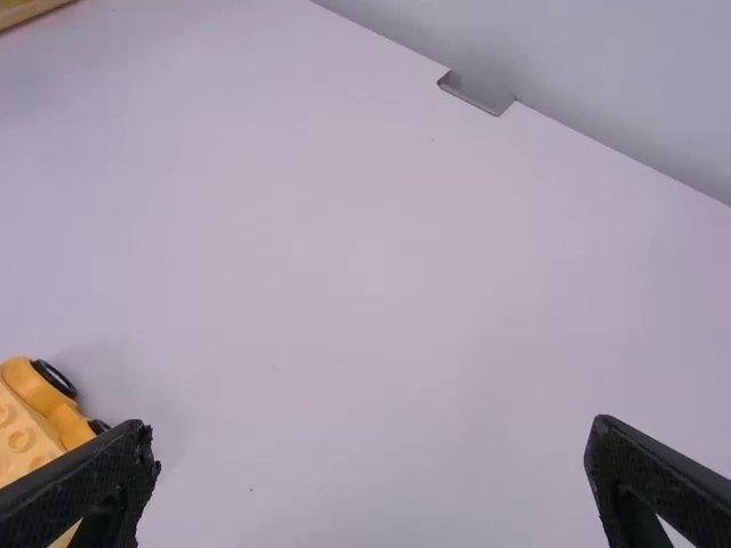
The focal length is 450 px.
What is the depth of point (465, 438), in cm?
23.5
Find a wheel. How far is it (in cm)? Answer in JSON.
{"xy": [51, 376], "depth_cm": 21.9}
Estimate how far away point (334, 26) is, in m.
0.428
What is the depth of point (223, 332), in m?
0.258
